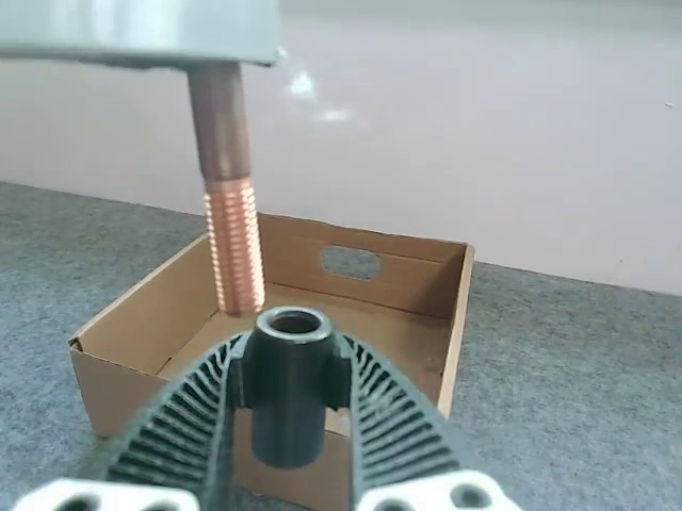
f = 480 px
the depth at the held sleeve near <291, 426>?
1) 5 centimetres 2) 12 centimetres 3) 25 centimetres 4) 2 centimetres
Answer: 2)
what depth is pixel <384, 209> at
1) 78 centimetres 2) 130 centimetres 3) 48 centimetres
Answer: 3)
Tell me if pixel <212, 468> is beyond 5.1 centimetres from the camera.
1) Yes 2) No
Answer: 1)
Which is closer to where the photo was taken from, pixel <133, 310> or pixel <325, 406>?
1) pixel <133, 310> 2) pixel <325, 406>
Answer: 2)
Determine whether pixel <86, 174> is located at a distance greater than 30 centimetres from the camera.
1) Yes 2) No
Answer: 1)
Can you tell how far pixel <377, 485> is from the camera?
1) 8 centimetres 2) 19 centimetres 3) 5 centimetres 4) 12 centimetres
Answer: 1)
